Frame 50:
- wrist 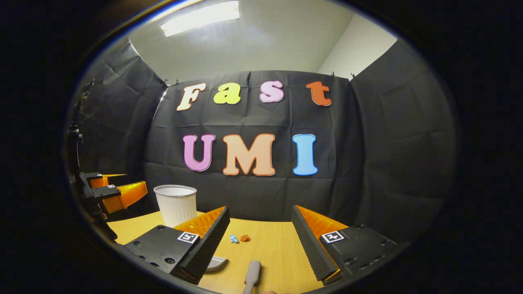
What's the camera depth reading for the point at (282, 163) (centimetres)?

80.6

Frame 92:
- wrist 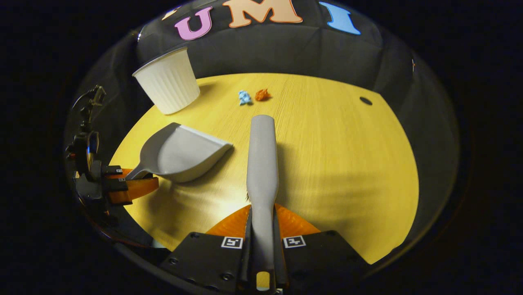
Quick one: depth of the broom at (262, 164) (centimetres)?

13.6

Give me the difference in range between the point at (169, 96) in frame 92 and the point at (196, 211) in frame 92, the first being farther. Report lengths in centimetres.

13.3

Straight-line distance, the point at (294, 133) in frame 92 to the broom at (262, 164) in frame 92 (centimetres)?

15.3

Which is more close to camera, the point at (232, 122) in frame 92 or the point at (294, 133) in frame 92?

point at (294, 133) in frame 92

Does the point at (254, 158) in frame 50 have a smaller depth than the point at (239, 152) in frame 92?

no

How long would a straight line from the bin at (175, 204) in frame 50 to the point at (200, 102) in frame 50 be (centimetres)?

96.9

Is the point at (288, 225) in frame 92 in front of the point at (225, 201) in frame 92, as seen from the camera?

yes

